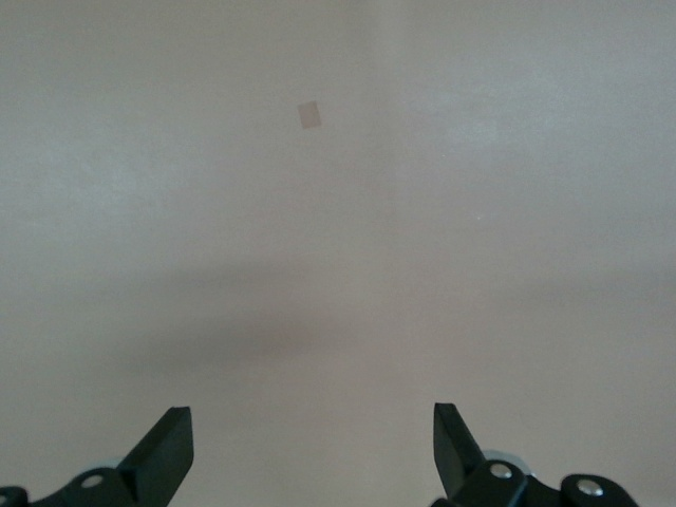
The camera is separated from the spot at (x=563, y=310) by 21 inches.
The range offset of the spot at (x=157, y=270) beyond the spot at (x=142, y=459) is 17 inches.
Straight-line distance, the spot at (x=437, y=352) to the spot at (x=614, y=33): 17 inches.
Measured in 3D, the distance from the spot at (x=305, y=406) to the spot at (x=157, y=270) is 11 inches.
